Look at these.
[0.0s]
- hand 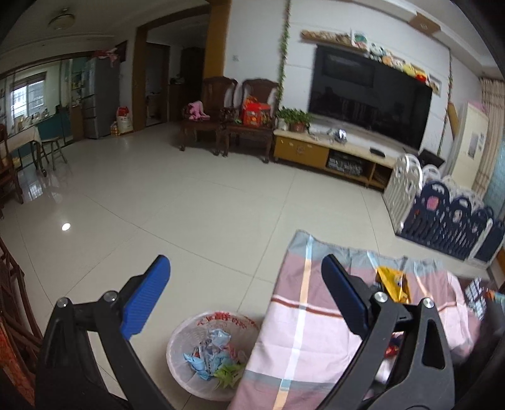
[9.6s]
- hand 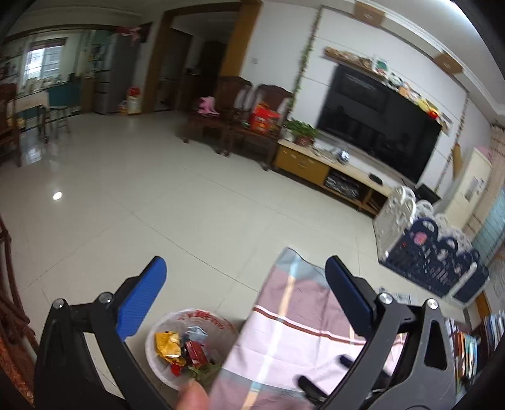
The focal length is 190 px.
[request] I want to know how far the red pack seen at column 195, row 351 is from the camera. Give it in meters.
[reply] I'd say 0.49 m.
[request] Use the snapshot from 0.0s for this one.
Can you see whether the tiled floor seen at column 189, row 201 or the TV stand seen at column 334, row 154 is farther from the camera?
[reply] I think the TV stand.
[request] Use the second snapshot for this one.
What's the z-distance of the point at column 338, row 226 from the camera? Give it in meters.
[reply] Approximately 1.69 m.
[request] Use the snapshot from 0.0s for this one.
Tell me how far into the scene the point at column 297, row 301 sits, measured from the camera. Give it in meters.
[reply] About 0.34 m.
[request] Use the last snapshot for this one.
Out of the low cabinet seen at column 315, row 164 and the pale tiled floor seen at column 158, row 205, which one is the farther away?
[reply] My answer is the low cabinet.
